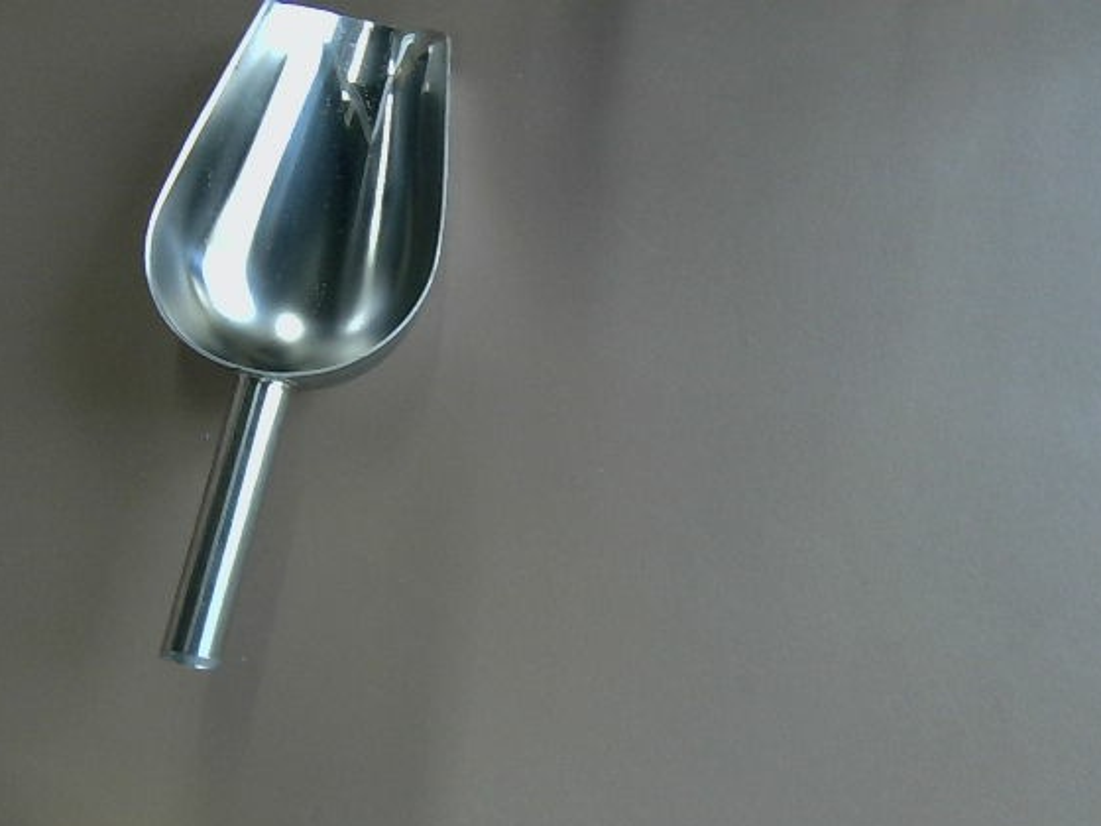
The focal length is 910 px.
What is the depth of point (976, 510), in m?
0.32
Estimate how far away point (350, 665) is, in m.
0.33
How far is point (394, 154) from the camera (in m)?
0.32
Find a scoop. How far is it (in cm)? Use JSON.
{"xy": [293, 227], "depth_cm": 31.1}
